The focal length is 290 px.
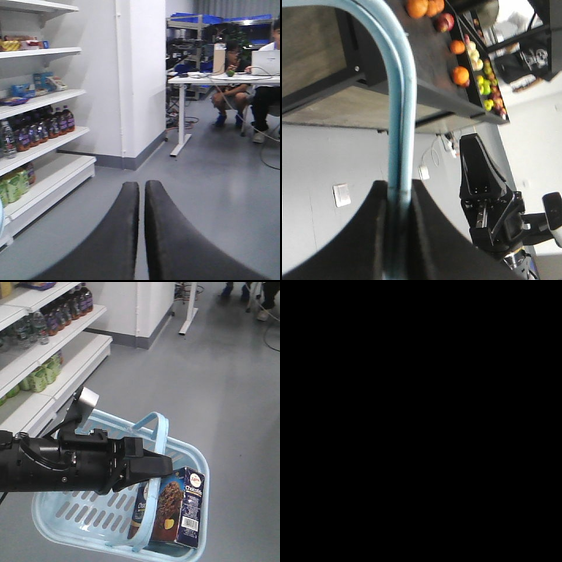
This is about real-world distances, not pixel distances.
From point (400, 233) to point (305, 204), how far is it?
4.307 feet

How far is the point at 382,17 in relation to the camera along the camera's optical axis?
91 millimetres

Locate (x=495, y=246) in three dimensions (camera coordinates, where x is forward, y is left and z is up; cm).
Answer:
(33.5, -8.1, -11.8)

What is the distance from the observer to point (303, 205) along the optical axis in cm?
126.7

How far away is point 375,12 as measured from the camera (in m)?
0.09

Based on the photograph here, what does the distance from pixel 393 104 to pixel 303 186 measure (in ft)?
4.36

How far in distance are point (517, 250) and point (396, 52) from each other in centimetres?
31.2

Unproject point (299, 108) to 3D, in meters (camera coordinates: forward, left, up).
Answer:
(0.985, 0.431, 0.112)

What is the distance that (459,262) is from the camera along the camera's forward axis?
0.216 feet

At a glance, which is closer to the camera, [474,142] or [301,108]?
[474,142]

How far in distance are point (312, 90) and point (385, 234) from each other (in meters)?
0.95

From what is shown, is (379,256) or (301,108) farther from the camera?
(301,108)

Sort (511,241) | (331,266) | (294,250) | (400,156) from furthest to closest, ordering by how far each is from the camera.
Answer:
(294,250), (511,241), (400,156), (331,266)

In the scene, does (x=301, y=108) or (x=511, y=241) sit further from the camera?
(x=301, y=108)

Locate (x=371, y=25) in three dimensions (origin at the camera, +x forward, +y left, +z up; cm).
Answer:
(9.3, 1.7, 3.8)

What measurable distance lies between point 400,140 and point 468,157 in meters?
0.28

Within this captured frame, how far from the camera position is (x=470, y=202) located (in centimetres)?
35.7

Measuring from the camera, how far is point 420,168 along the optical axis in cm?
255.9

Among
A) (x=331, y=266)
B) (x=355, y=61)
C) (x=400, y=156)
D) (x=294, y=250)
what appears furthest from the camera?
(x=294, y=250)

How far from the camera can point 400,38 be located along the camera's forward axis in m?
0.09

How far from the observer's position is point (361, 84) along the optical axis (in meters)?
0.92

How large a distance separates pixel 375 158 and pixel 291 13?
1.12 meters

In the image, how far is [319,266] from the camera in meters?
0.06
